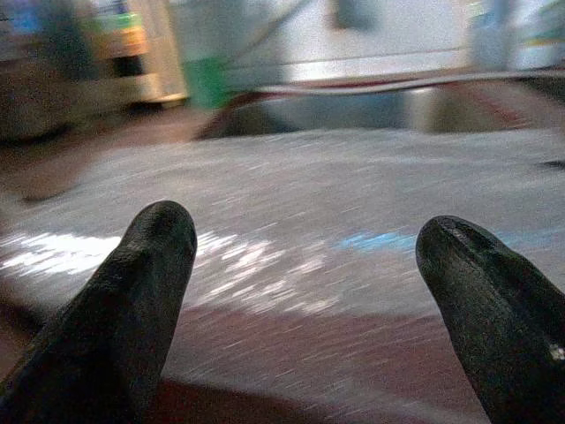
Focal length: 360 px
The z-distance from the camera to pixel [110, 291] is 6.4 centimetres.
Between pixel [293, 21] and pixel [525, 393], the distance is 76.1 centimetres.
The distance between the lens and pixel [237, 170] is 33.3 centimetres.
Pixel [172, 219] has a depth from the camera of 9.3 centimetres.
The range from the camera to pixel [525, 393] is 6.1 centimetres.
